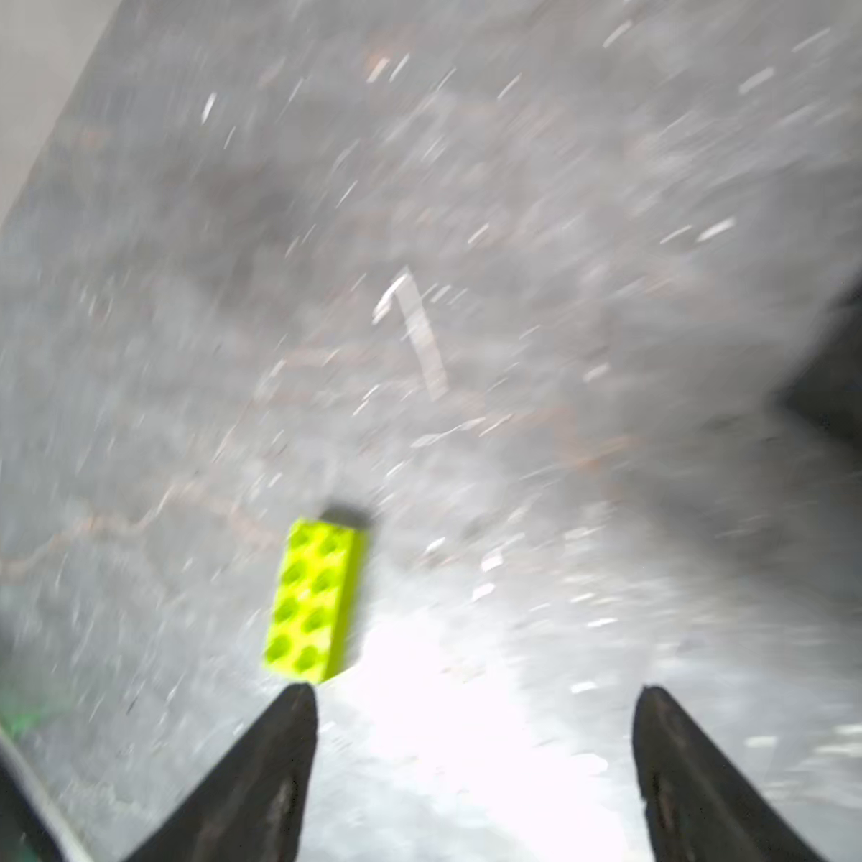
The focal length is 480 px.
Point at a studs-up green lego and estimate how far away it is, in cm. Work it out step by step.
Position in the image: (304, 651)
Opposite edges: (277, 594), (350, 608)
Size in the image = √((350 - 277)² + (608 - 594)²) = 74 px
Physical size ≈ 3.5 cm
Distance from the camera = focal length · physical size / size in the image = 480 · 3.5 / 74 = 22.7 cm
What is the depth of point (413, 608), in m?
0.226
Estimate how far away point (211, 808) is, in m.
0.063
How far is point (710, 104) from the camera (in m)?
0.224
